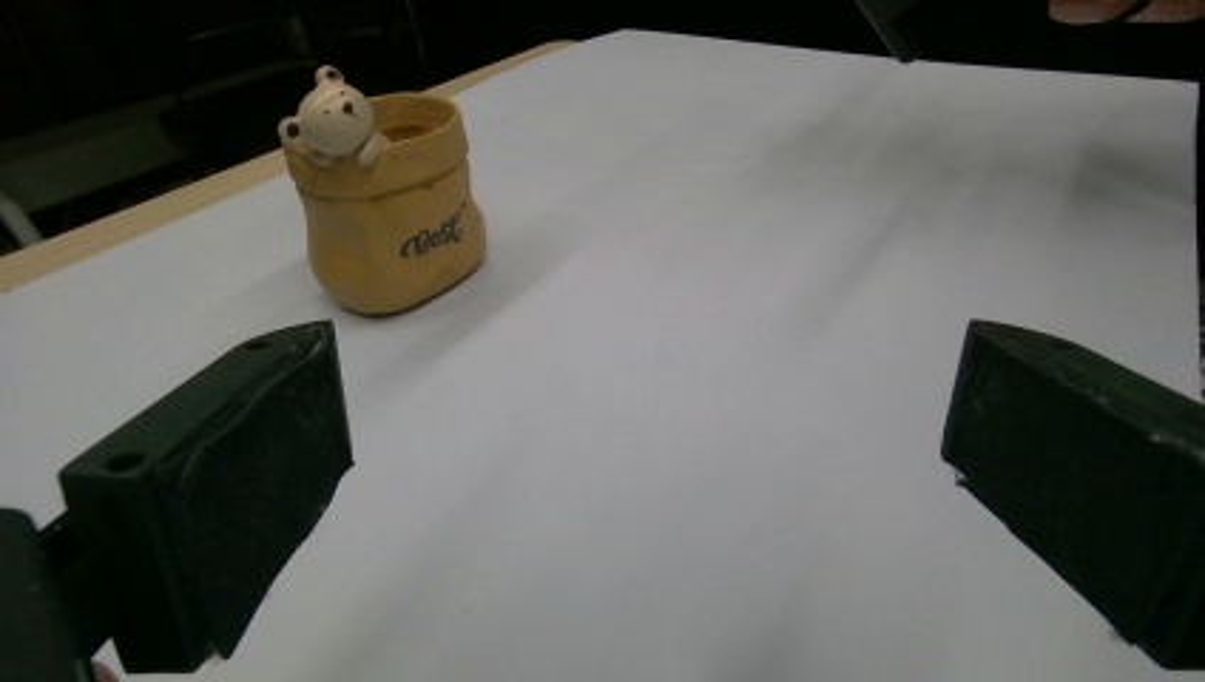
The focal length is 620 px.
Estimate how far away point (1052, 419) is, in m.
0.076
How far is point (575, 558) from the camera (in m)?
0.187
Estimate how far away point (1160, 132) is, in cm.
40.7
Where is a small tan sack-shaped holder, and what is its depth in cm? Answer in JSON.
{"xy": [396, 223], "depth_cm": 26.3}
